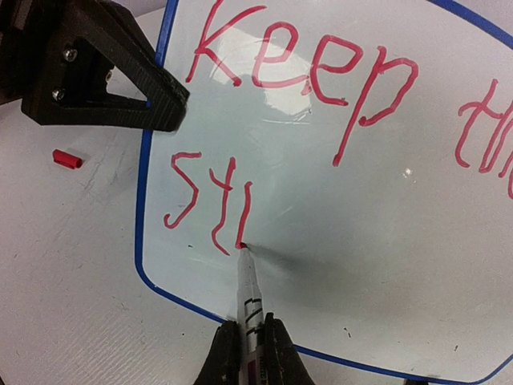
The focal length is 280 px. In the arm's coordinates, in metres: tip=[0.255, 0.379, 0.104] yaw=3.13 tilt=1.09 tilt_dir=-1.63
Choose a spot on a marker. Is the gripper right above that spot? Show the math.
Marker: pixel (250, 296)
Spot straight below the gripper: (256, 333)
Gap right in the picture ≈ -0.001 m
Gap up in the picture ≈ 0.016 m
Picture right, in the arm's axes = (cos(yaw), sin(yaw)) = (cos(3.13), sin(3.13)) = (-1.000, 0.012)
Picture up, in the arm's axes = (-sin(yaw), cos(yaw)) = (-0.012, -1.000)
Move = gap right * picture right + gap up * picture up = -0.001 * (-1.000, 0.012) + 0.016 * (-0.012, -1.000) = (0.001, -0.016) m
Goal = tip + move = (0.255, 0.379) + (0.001, -0.016) = (0.256, 0.363) m
Distance to move = sqrt(0.001^2 + (-0.016)^2) = 0.016 m
Lined up (within 0.02 m)? 0.016 < 0.02, so yes
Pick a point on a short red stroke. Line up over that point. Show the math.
Short red stroke: pixel (189, 156)
Spot straight below the gripper: (256, 333)
Gap right in the picture ≈ -0.032 m
Gap up in the picture ≈ 0.082 m
Picture right, in the arm's axes = (cos(yaw), sin(yaw)) = (cos(3.13), sin(3.13)) = (-1.000, 0.012)
Picture up, in the arm's axes = (-sin(yaw), cos(yaw)) = (-0.012, -1.000)
Move = gap right * picture right + gap up * picture up = -0.032 * (-1.000, 0.012) + 0.082 * (-0.012, -1.000) = (0.031, -0.082) m
Goal = tip + move = (0.255, 0.379) + (0.031, -0.082) = (0.286, 0.297) m
Distance to move = sqrt(0.031^2 + (-0.082)^2) = 0.088 m
Lined up before moving (within 0.02 m)? 0.088 >= 0.02, so no
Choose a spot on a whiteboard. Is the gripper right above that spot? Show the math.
Whiteboard: pixel (341, 143)
Spot straight below the gripper: (256, 333)
Gap right in the picture ≈ 0.035 m
Gap up in the picture ≈ 0.070 m
Picture right, in the arm's axes = (cos(yaw), sin(yaw)) = (cos(3.13), sin(3.13)) = (-1.000, 0.012)
Picture up, in the arm's axes = (-sin(yaw), cos(yaw)) = (-0.012, -1.000)
Move = gap right * picture right + gap up * picture up = 0.035 * (-1.000, 0.012) + 0.070 * (-0.012, -1.000) = (-0.036, -0.070) m
Goal = tip + move = (0.255, 0.379) + (-0.036, -0.070) = (0.219, 0.309) m
Distance to move = sqrt((-0.036)^2 + (-0.070)^2) = 0.079 m
Lined up (within 0.02 m)? 0.079 >= 0.02, so no
